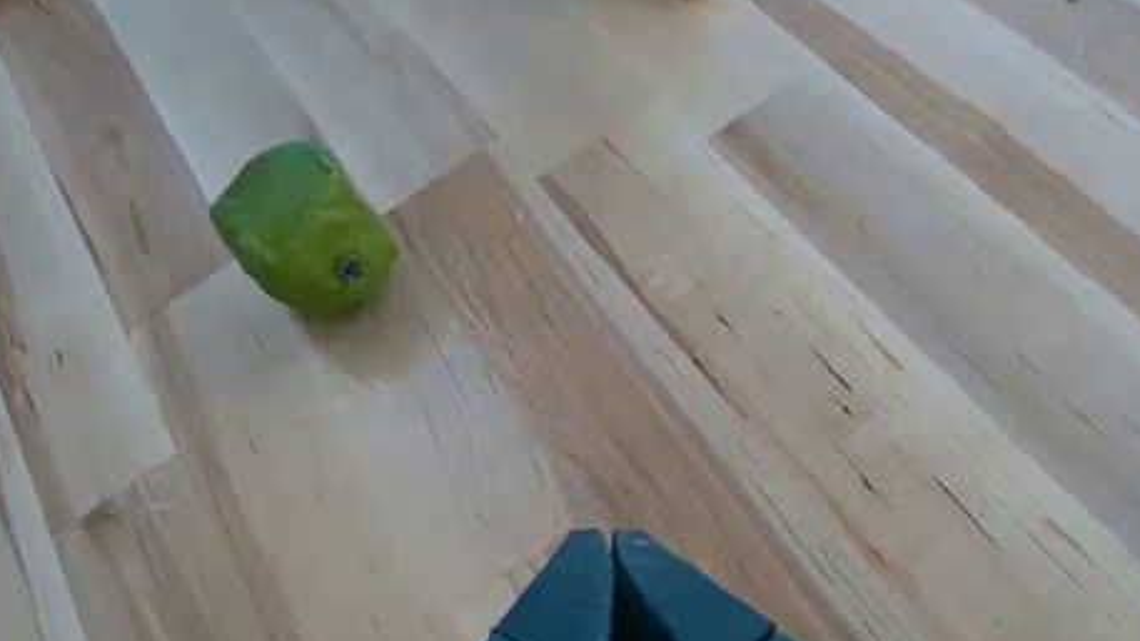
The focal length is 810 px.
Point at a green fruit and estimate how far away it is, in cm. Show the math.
Location: (308, 228)
Opposite edges: (250, 161), (361, 309)
Apparent span = √((361 - 250)² + (309 - 161)²) = 185 px
Real span ≈ 4.9 cm
Distance from the camera = focal length · real span / apparent span = 810 · 4.9 / 185 = 21.5 cm
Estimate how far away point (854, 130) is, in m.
0.228
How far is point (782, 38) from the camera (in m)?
0.245
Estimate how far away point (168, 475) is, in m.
0.231
